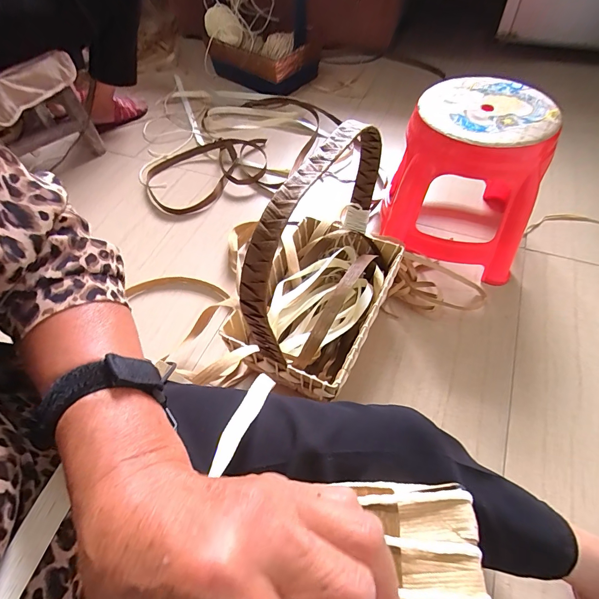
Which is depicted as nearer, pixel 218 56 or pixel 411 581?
pixel 411 581

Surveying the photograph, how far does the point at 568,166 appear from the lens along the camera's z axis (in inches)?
46.07

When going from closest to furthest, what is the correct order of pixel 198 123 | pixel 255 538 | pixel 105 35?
pixel 255 538, pixel 105 35, pixel 198 123

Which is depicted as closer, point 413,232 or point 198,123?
point 413,232

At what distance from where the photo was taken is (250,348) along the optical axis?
23.78 inches

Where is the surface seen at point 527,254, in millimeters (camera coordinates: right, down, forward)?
(561, -111, 903)

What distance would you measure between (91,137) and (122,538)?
1388mm

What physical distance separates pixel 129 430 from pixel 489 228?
999 millimetres

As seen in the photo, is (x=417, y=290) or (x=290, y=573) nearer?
(x=290, y=573)

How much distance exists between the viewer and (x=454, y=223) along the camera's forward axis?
985mm

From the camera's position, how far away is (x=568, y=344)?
769 millimetres

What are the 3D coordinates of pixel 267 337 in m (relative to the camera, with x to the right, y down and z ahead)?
(-0.045, 0.055, 0.524)

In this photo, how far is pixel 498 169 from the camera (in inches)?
26.39

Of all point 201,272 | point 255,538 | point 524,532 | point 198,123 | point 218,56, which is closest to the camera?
point 255,538

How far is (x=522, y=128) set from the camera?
673mm

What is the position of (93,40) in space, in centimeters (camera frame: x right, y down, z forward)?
(-59.8, -75.0, 106.5)

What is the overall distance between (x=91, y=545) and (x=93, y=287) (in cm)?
15.7

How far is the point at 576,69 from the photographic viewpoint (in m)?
1.54

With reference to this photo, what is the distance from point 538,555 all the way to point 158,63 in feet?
6.84

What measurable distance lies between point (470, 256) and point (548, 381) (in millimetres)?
293

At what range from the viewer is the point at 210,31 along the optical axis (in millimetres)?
1402

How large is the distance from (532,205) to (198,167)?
939mm

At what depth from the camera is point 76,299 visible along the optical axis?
23.4cm
